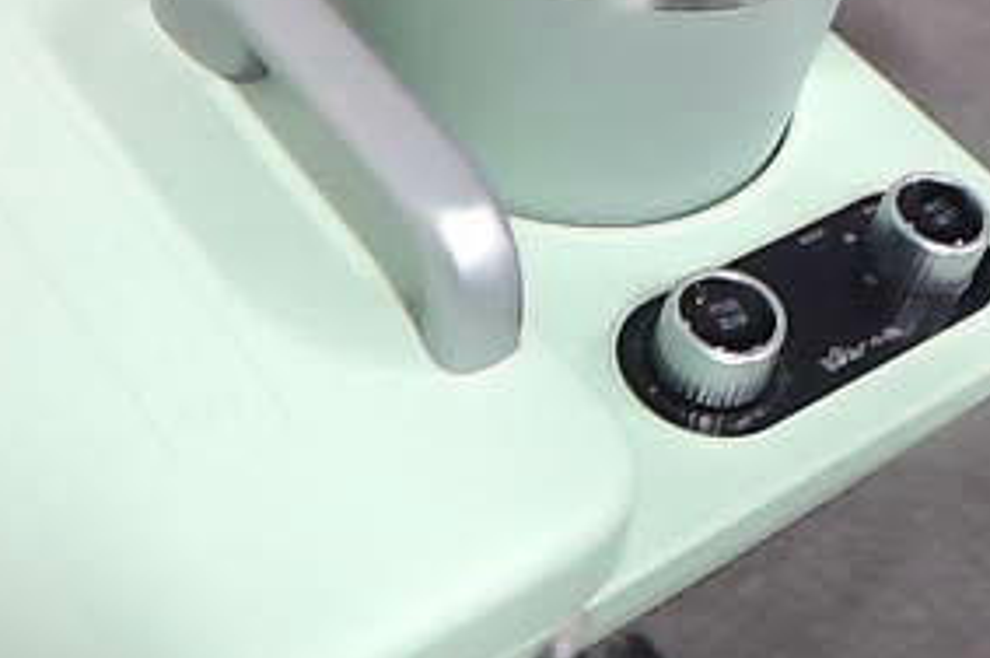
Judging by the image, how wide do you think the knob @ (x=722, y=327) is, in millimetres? About 33 mm.
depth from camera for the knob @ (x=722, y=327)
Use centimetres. About 41.7 cm.
